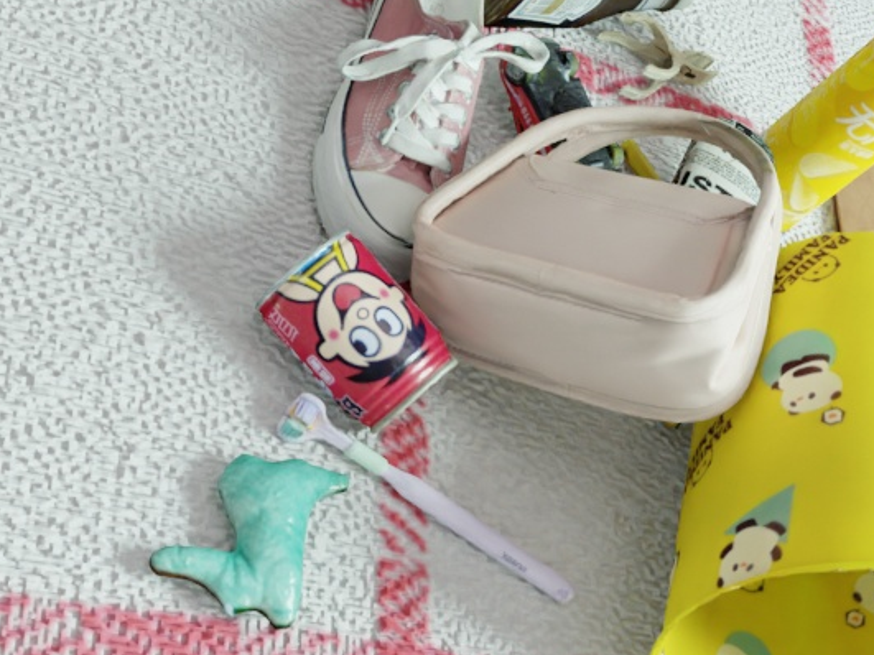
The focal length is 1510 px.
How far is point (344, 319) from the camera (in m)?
0.772
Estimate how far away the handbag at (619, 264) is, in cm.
87.7
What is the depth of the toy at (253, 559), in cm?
73.8
